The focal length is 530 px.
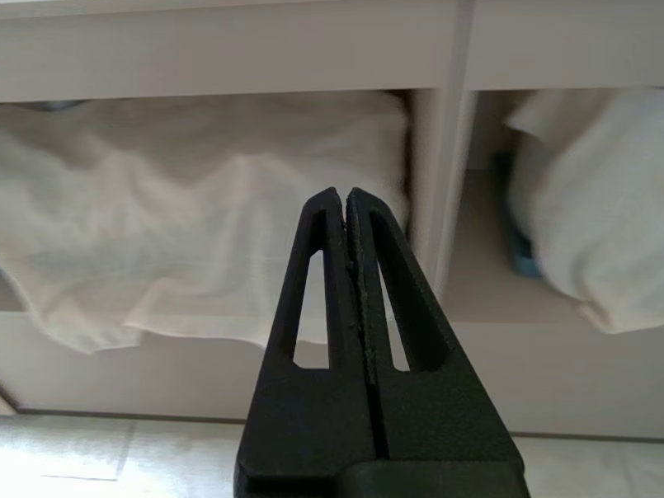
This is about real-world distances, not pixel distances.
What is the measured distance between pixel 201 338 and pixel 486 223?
0.51 metres

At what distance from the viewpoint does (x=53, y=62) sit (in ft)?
1.64

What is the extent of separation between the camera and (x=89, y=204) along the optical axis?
0.79 metres

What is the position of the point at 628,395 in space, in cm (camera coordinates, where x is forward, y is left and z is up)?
(94.6, -49.8, -24.6)

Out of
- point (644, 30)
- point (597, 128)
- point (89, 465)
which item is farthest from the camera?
point (89, 465)

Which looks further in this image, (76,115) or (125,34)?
(76,115)

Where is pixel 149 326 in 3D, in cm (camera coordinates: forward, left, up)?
(81.8, 27.9, -11.8)

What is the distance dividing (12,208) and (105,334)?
243 mm

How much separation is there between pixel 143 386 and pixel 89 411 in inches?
8.48

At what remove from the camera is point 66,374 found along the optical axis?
999mm

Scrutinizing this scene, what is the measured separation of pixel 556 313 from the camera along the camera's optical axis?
2.656ft

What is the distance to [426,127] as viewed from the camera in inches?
24.16

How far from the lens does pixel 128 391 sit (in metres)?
1.03

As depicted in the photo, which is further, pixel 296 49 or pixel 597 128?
pixel 597 128

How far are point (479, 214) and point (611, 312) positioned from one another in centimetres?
25.5

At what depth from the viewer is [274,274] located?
2.531ft

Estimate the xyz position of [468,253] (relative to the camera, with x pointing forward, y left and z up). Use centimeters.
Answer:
(88.2, -21.8, -0.6)

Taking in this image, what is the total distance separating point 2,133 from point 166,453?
0.68 meters

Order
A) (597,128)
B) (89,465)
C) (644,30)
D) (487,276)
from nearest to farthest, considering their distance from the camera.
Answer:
1. (644,30)
2. (597,128)
3. (487,276)
4. (89,465)

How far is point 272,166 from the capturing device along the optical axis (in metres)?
0.74

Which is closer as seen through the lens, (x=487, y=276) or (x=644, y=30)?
(x=644, y=30)

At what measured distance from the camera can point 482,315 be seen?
0.81 metres

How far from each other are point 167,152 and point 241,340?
31.2 cm
